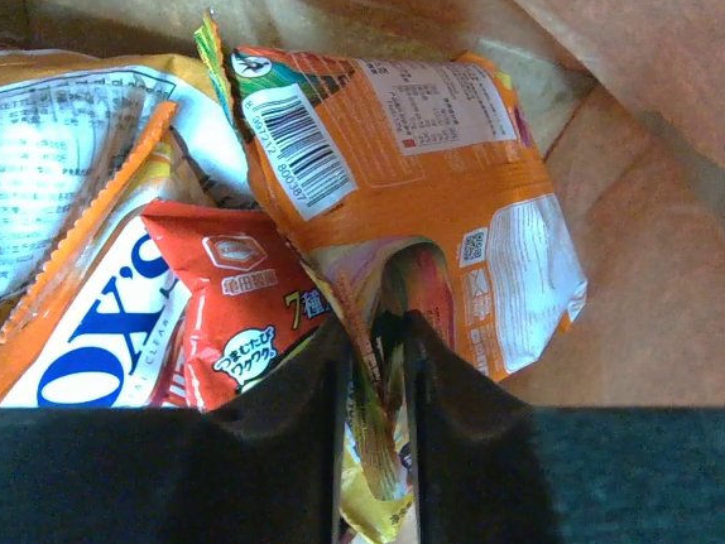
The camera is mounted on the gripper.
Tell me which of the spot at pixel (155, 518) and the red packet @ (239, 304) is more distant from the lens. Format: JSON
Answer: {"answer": "red packet @ (239, 304)"}
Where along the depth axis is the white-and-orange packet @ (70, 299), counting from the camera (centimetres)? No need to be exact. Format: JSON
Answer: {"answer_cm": 13}
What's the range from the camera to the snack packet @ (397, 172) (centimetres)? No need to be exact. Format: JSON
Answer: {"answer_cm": 14}
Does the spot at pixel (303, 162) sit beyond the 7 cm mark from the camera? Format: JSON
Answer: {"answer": true}
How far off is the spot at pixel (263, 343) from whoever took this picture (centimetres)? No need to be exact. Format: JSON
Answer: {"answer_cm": 14}
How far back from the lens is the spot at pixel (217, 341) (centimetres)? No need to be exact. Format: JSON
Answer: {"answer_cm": 13}
